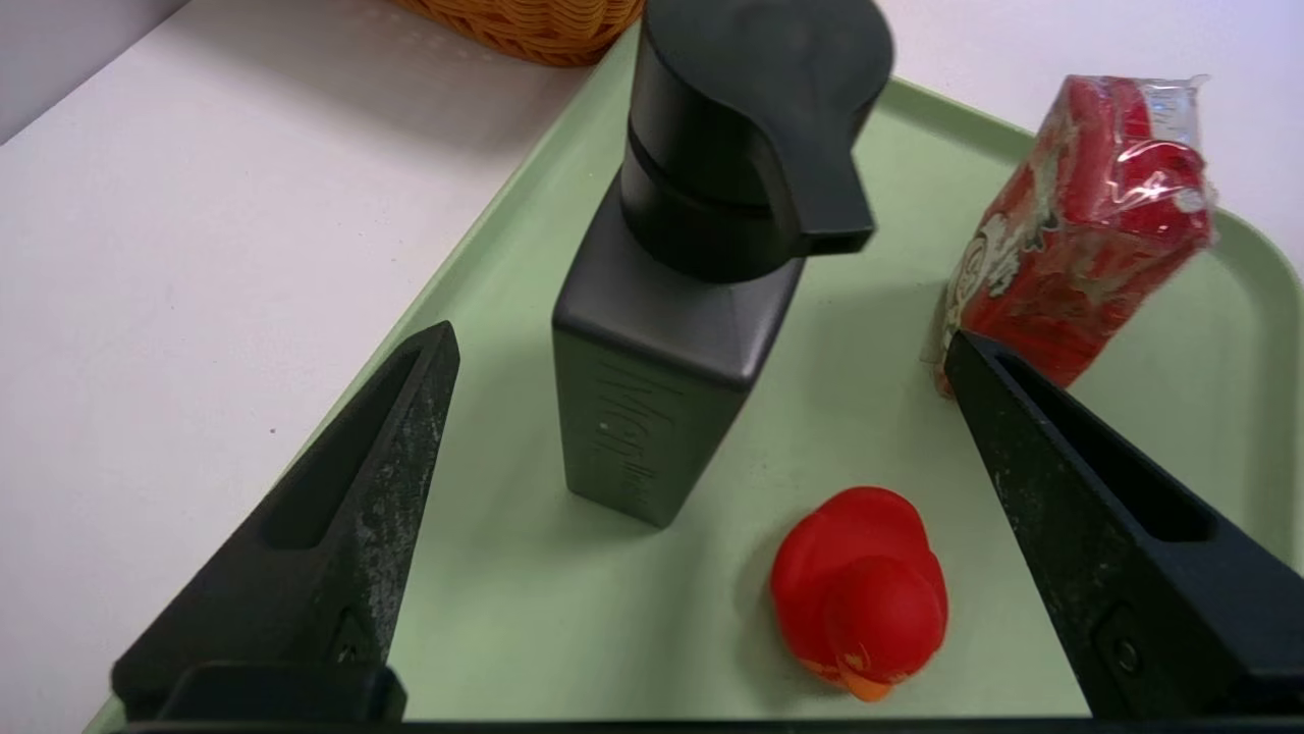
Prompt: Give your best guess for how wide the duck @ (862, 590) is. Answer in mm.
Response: 44mm

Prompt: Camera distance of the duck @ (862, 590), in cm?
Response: 14.7cm

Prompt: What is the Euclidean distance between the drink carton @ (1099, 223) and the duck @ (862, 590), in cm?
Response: 9.3cm

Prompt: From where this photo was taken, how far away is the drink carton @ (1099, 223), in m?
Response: 0.136m

